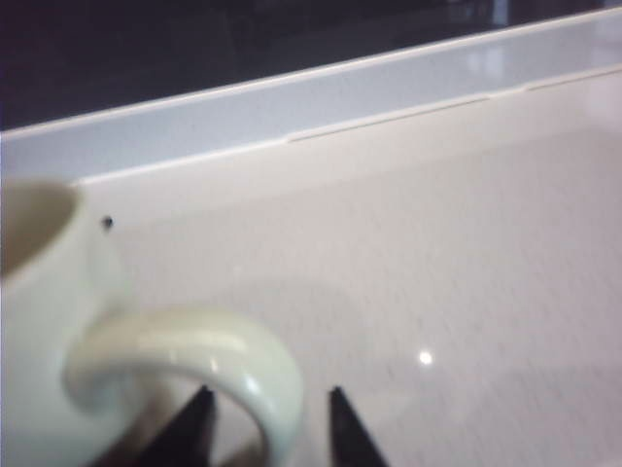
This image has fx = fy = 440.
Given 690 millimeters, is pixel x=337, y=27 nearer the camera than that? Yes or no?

yes

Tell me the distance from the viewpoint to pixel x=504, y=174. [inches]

10.7 inches

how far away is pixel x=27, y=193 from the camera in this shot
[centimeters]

11.1 centimeters

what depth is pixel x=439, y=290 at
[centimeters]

18.9 centimeters

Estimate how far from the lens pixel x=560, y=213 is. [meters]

0.224 meters

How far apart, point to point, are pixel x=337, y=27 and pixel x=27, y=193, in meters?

0.345 meters

